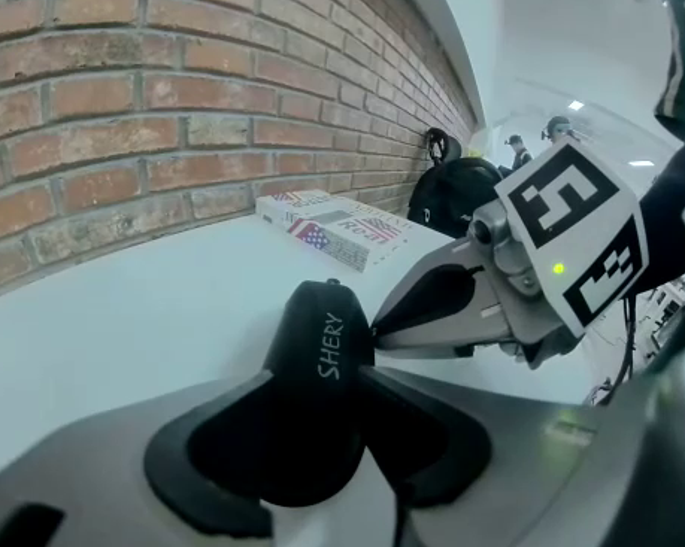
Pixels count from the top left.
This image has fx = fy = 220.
Out of the surface at [490, 403] and the surface at [138, 243], the one further from the camera is the surface at [138, 243].
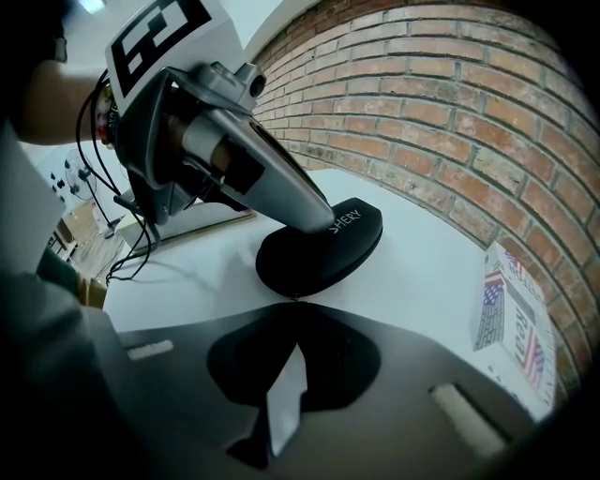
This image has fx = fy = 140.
Out of the surface at [249, 155] and the surface at [337, 273], the one further from the camera is the surface at [337, 273].
